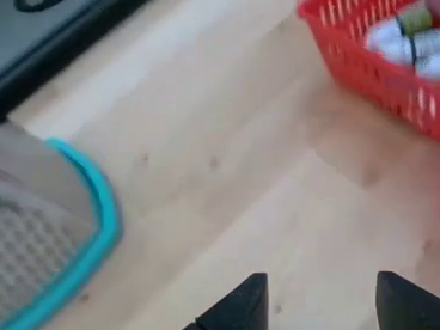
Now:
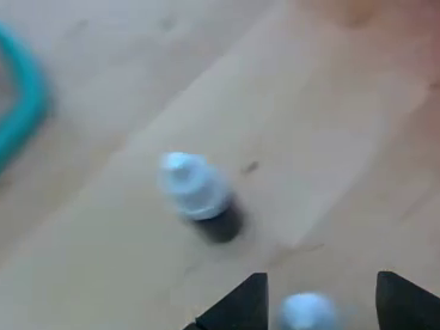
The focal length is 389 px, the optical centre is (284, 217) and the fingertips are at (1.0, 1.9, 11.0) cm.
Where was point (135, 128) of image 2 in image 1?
[191, 255]
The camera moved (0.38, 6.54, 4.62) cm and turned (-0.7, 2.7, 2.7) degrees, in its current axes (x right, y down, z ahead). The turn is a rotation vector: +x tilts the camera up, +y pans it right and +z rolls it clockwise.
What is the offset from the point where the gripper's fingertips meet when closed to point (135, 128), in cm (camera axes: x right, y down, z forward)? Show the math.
Match in image 1: (191, 255)
Lens distortion: small
Corrected for the turn = (191, 255) rotated by (0.7, -2.7, -2.7) degrees = (173, 255)
Disparity in y = 255 - 128 = 127 px
Pixels from centre = 255 - 217 = 38 px
Depth = (focal length * move down - pixels from centre * move ahead) / disparity = (389 * 6.54 - 38 * 4.62) / 127 = (2544.06 - 175.56) / 127 = 2368.5 / 127 = 18.6 cm
Right of the camera = (x - centre x) * depth / focal length = (135 - 284) * 18.6 / 389 = -7.1 cm
Down from the camera = (y - centre y) * depth / focal length = (128 - 217) * 18.6 / 389 = -4.3 cm
From the fingertips = (right, down, depth) - fingertips = (-7.1, -4.3, 18.6) - (1.0, 1.9, 11.0) = (-8.1, -6.2, 7.6) cm
Between the fingers? no
